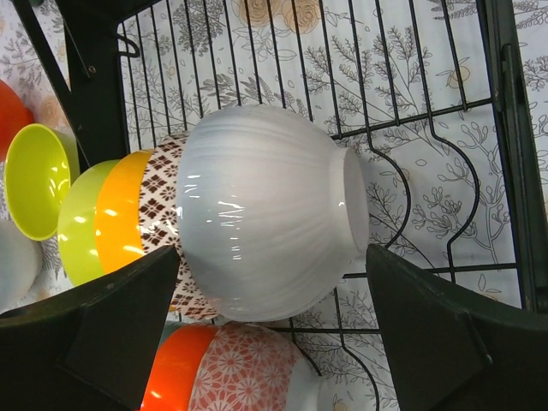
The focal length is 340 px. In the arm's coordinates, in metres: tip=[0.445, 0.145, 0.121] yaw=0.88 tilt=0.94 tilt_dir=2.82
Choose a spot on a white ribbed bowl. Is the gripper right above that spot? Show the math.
White ribbed bowl: at (265, 210)
Going straight down, the gripper lands at: (271, 252)
Error right in the picture ≈ 0.005 m
Error up in the picture ≈ 0.019 m
Picture right, in the arm's axes = (cos(yaw), sin(yaw)) = (cos(0.88), sin(0.88)) = (0.637, 0.771)
Picture up, in the arm's axes = (-sin(yaw), cos(yaw)) = (-0.771, 0.637)
Move = error right × picture right + error up × picture up = 0.005 × (0.637, 0.771) + 0.019 × (-0.771, 0.637) = (-0.011, 0.016) m
Target = tip + move = (0.445, 0.145) + (-0.011, 0.016) = (0.434, 0.161) m
Length of the move = √((-0.011)² + 0.016²) = 0.019 m
Lined up (within 0.02 m)? 0.019 < 0.02, so yes
